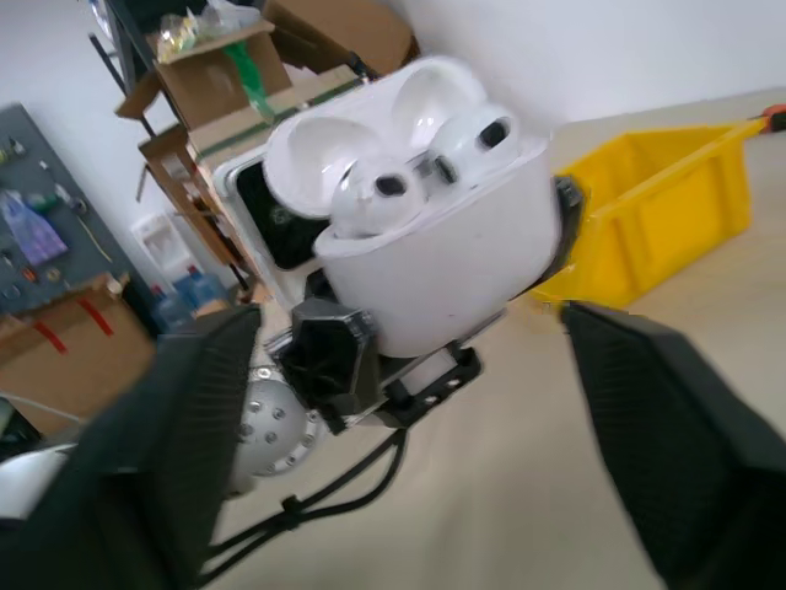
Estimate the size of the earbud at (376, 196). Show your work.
Physical span ≈ 1.7 cm
Opposite edges: (370, 158), (382, 232)
Span in pixels = sqrt((382 - 370)^2 + (232 - 158)^2) = 75 px
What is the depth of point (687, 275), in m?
0.35
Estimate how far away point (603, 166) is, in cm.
45.0
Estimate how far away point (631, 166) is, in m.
0.46
